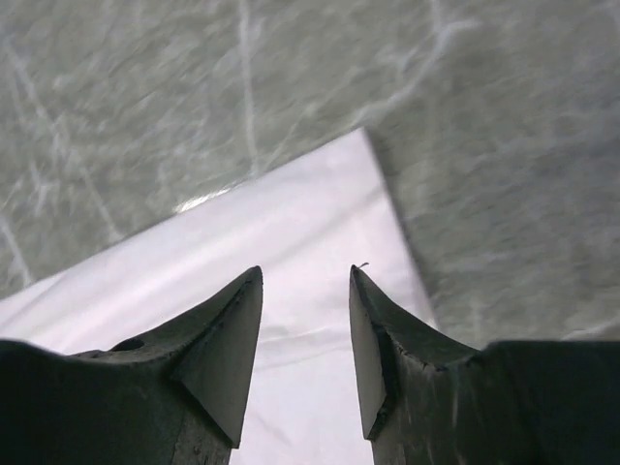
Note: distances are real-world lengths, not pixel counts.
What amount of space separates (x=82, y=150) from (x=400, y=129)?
0.24 metres

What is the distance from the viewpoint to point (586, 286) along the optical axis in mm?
217

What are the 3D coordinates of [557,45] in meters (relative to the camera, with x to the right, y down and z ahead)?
(0.126, -0.097, 0.197)

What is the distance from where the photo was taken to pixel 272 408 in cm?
29.3

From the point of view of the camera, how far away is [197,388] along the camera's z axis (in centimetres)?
7.3

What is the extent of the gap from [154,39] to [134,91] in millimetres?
39

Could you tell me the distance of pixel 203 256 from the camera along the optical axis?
11.06 inches

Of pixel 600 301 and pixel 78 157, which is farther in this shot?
pixel 78 157

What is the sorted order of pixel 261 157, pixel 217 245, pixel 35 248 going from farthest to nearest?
pixel 35 248, pixel 217 245, pixel 261 157

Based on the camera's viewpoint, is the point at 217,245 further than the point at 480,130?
Yes

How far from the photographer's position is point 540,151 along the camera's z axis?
0.21 m

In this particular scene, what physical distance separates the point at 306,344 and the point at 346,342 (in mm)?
29

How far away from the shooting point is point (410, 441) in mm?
62

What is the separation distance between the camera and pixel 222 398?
9.1 centimetres

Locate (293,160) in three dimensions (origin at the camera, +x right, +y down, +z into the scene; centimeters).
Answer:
(-1.6, -4.6, 24.8)

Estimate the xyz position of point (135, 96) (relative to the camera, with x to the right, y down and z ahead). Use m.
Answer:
(-0.130, -0.096, 0.270)

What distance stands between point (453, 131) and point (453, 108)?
0.01m

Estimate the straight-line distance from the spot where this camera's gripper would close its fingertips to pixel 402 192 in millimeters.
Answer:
111

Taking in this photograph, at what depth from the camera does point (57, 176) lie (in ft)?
1.00

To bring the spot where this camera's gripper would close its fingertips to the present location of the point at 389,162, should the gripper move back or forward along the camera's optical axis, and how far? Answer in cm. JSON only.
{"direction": "forward", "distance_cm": 8.3}

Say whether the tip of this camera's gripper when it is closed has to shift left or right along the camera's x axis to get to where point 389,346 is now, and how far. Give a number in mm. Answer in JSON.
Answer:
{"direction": "right", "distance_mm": 20}

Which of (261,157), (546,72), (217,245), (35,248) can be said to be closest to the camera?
(546,72)

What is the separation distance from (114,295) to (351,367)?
20.1 cm

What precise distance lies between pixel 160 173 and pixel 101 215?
0.07 metres

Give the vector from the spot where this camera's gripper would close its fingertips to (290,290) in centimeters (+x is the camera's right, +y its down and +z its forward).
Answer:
(-1.4, 2.3, 11.7)

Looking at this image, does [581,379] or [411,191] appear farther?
[411,191]

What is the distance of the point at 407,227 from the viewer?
0.779 feet
